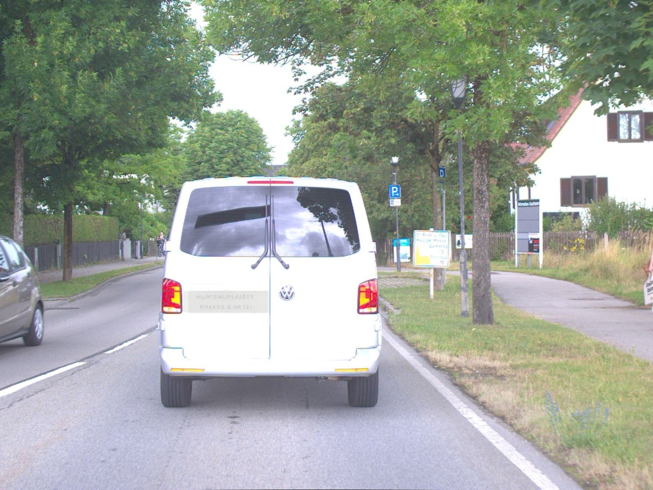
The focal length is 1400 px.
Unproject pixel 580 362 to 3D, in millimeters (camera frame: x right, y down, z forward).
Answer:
(2926, 1346, 16179)

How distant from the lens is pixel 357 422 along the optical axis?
11176 millimetres

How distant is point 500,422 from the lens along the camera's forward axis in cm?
1136

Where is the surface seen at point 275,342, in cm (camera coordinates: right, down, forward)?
(-40, 76, 1090)

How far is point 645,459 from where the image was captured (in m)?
8.79

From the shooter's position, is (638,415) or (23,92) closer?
(638,415)

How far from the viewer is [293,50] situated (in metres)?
21.5

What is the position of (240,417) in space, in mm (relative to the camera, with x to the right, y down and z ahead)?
(-712, 1421, 11566)

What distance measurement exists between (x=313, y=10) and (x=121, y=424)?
9.20 m

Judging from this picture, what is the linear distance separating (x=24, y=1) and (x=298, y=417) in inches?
1057

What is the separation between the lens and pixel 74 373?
50.0ft

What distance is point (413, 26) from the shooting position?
18.1 m

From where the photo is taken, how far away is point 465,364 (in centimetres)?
1581

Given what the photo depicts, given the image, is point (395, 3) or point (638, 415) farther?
point (395, 3)

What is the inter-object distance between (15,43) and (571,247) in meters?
24.5

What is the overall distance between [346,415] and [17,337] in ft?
23.5

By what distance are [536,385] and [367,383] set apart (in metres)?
3.28

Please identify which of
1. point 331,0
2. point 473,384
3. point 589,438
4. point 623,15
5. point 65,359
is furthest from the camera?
point 331,0

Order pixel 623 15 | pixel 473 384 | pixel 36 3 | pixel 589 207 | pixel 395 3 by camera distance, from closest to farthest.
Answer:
pixel 623 15 < pixel 473 384 < pixel 395 3 < pixel 36 3 < pixel 589 207

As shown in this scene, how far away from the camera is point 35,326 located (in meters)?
19.3

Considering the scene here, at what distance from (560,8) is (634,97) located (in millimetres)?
752

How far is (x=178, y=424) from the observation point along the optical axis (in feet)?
36.8

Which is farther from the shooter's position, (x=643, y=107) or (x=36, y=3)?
(x=36, y=3)
